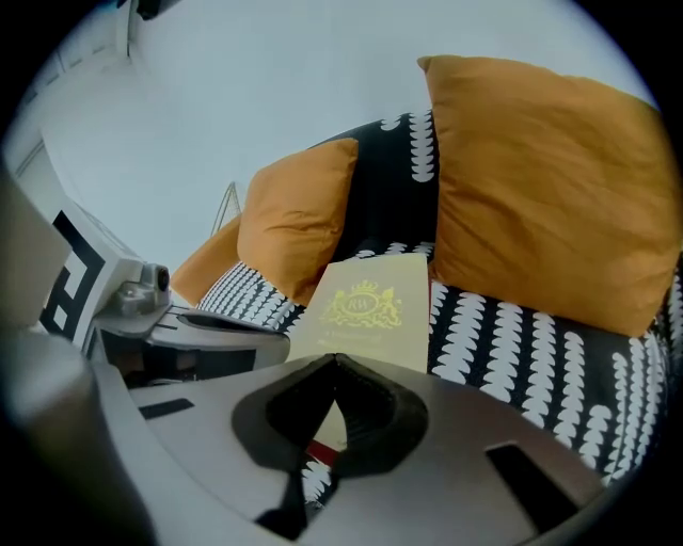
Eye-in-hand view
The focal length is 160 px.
Estimate how far from the lens the black patterned backrest @ x=391, y=180 is. Answer in m. Answer 'None' if you can't see it.
around 0.293 metres
Could you check if the spot at x=401, y=139 is closer to the camera than 0.45 metres?
yep
